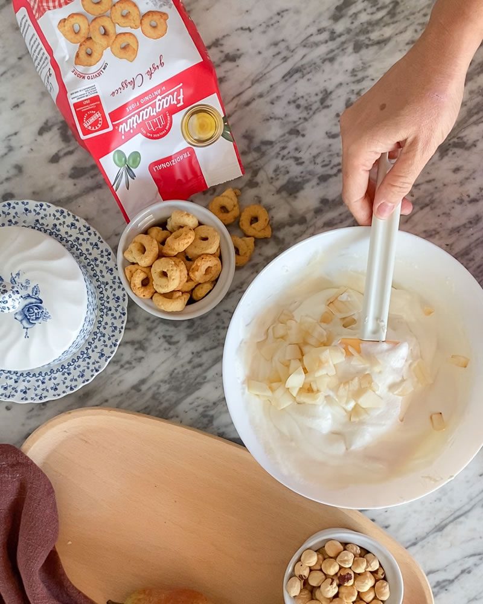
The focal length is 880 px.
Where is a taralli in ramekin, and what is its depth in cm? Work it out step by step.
Position in the image: (177, 261)
Edges: (144, 211), (208, 310)
Size in the image = √((208 - 144)² + (310 - 211)²) = 118 px
Real size ≈ 9.9 cm
Distance = focal length × real size / size in the image = 880 × 9.9 / 118 = 73.8 cm
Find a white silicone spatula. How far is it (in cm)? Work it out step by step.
Position in the image: (380, 267)
Edges: (373, 340), (387, 155)
Size in the image = √((387 - 373)² + (340 - 155)²) = 186 px
Real size ≈ 14.4 cm
Distance = focal length × real size / size in the image = 880 × 14.4 / 186 = 68.1 cm
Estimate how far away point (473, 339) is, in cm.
71.2
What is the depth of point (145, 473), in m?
0.79
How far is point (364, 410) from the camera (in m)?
0.72
